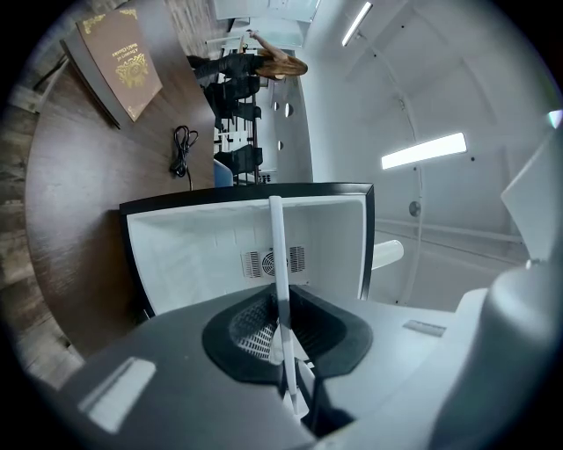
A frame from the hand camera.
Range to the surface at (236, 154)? About 179.1 cm.
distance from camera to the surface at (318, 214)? 35.9 cm or so.
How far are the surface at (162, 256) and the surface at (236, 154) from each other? Straight line: 195.8 cm.
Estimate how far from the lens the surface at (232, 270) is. Estimated at 37.8 cm.
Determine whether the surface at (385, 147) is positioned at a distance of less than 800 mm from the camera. no
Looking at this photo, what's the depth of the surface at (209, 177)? It's 64.4 cm away.
